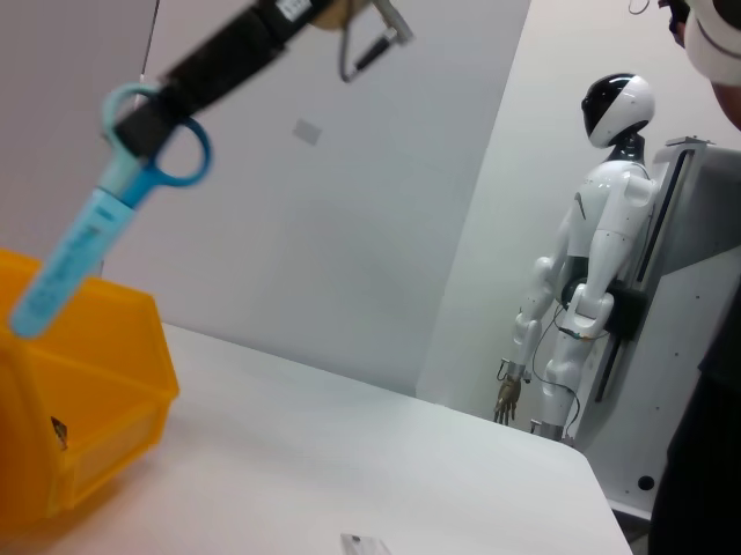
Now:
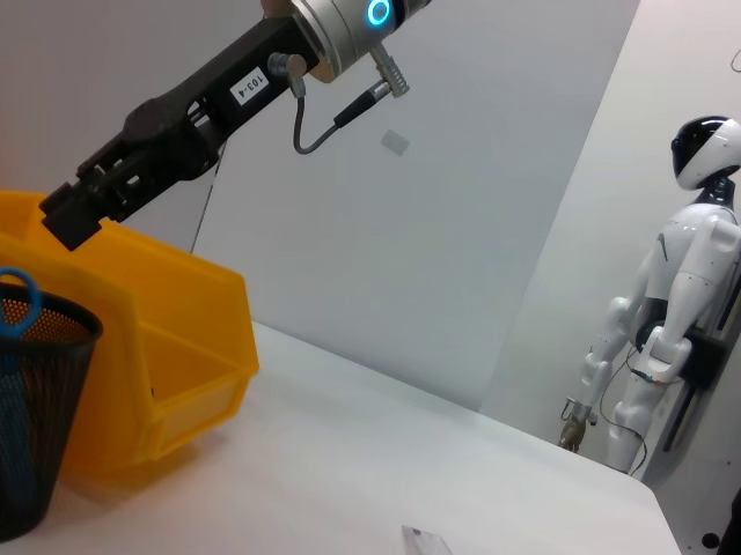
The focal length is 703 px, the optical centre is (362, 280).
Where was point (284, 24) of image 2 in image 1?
moved
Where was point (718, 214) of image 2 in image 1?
[630, 170]
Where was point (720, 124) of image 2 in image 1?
[627, 81]
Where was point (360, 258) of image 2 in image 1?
[282, 253]
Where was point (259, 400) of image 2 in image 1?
[186, 415]
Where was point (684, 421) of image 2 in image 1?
[612, 372]
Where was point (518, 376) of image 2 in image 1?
[453, 342]
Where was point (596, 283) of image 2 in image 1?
[521, 245]
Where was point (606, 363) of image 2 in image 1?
[535, 322]
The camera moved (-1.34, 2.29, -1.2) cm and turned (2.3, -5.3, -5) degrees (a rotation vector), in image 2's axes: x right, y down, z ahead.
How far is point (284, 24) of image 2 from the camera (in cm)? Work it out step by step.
Same point in image 1: it moved, so can't triangulate
Estimated depth ≈ 38.9 cm
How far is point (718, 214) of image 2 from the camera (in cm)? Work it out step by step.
Same point in image 1: (630, 170)
Lens distortion: small
Corrected for the turn = (630, 170) rotated by (-2.3, 5.3, 5) degrees = (714, 222)
Disparity in y = 222 - 214 = 8 px, too small to triangulate
Estimated depth ≈ 184.5 cm
